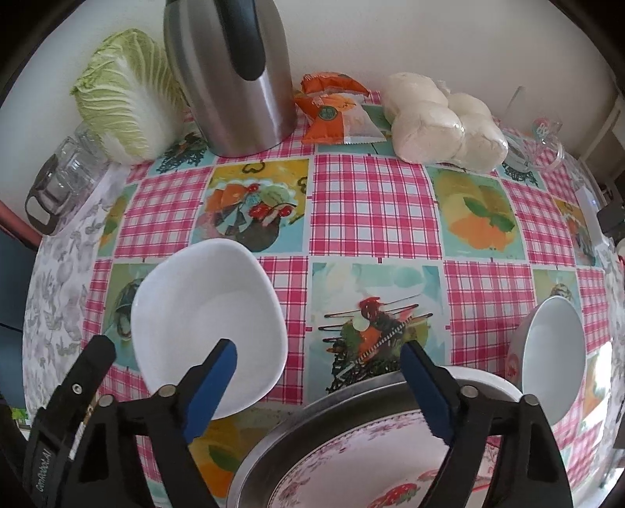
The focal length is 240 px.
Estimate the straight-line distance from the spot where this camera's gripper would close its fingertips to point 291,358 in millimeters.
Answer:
62

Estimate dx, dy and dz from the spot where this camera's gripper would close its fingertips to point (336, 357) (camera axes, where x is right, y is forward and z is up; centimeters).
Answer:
(1.4, 5.0, -2.8)

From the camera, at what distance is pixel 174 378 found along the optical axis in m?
0.139

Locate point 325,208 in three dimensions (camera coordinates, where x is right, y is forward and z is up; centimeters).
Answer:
(0.8, 21.9, 6.2)

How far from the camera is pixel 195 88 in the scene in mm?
165

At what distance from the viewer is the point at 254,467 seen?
10.4 centimetres

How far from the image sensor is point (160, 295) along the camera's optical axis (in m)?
0.150

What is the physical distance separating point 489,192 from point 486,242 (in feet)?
0.244

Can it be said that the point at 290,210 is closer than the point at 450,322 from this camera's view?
No

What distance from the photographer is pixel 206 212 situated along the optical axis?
0.227 m

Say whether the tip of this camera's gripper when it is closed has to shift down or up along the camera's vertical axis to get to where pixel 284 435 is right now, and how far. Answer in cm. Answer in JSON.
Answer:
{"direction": "down", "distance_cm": 5.2}

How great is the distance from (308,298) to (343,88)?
272mm

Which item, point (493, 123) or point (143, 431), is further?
point (493, 123)

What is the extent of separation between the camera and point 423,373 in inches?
3.21

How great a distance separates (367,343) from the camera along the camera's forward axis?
0.596 ft

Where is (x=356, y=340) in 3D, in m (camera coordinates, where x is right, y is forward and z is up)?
(0.032, 0.183, -0.052)

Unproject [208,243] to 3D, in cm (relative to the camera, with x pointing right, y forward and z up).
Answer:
(-7.1, 14.6, 2.1)

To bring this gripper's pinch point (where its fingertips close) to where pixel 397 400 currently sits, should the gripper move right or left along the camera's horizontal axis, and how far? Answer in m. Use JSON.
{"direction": "right", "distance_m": 0.043}

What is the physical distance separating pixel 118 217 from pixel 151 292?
20.2cm

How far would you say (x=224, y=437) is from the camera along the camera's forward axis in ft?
0.521

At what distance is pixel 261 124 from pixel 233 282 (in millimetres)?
177

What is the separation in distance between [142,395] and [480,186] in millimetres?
434

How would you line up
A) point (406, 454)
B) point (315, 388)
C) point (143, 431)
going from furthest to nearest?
point (315, 388), point (406, 454), point (143, 431)

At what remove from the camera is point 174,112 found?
0.745 ft

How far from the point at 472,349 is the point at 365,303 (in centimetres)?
10.8

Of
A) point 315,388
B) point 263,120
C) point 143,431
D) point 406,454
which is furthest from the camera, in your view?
point 263,120
